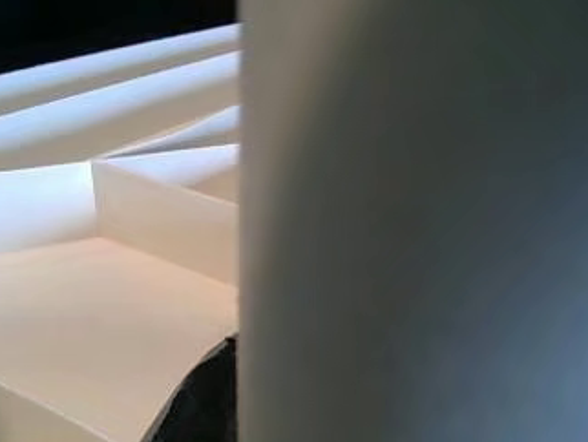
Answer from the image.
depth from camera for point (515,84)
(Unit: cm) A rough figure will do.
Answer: 5 centimeters.
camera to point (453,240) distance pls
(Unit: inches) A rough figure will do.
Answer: 2 inches.
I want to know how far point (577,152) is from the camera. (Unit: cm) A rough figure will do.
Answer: 5 centimeters.
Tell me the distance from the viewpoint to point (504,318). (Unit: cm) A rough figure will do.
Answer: 5 centimeters.
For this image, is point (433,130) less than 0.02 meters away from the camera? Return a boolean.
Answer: False
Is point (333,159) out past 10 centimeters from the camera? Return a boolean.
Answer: False
